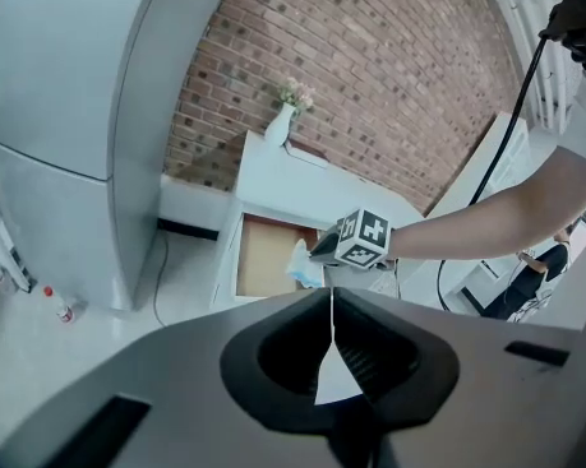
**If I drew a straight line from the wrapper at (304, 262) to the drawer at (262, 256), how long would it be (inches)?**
13.3 in.

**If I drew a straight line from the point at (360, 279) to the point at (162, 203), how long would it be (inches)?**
56.9 in.

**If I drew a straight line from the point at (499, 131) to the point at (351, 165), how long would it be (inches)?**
64.8 in.

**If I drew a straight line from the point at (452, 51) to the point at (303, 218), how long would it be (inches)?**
64.2 in.

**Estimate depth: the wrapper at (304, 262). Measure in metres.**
0.472 m.

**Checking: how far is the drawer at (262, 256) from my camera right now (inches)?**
30.5 in.

